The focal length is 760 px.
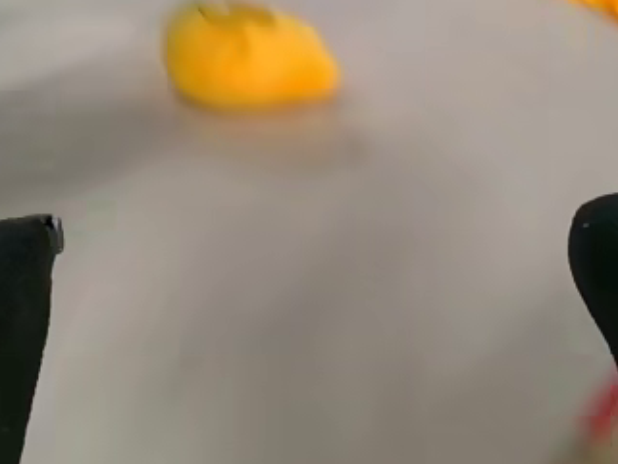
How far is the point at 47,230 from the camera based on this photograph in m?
0.104

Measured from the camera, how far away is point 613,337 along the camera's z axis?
0.306 feet

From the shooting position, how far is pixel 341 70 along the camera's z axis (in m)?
0.520

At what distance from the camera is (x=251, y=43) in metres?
0.411

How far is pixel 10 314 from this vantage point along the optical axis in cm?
8.1

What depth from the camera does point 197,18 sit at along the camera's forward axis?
0.414 meters

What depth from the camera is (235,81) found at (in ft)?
1.383
